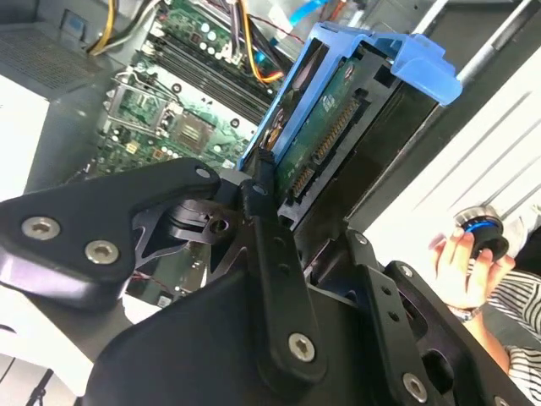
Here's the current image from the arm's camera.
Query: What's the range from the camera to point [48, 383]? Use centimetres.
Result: 119.9
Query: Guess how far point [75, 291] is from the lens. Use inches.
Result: 2.4
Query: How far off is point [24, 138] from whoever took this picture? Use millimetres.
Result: 255
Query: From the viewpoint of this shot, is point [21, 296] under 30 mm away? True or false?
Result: false
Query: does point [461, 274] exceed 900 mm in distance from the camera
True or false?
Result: false
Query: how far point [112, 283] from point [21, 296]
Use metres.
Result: 0.016
